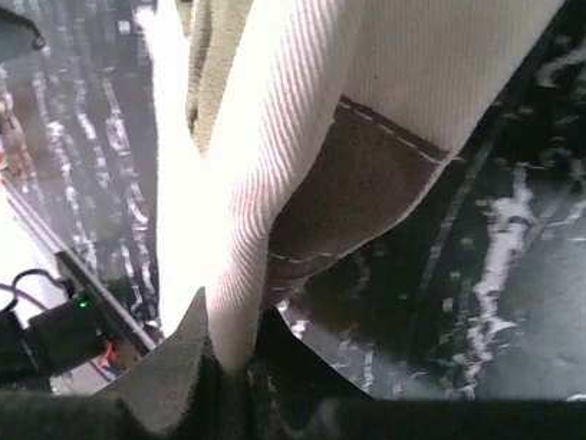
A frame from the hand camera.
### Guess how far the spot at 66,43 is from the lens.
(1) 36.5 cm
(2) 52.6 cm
1

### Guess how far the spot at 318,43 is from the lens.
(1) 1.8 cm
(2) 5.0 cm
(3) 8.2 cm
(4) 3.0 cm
3

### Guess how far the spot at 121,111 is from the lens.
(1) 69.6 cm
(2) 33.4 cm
2

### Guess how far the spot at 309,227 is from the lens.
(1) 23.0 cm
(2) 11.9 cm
2

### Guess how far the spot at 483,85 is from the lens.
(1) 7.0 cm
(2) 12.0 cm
2

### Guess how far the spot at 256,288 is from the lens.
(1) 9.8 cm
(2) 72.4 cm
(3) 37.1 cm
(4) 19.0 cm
1

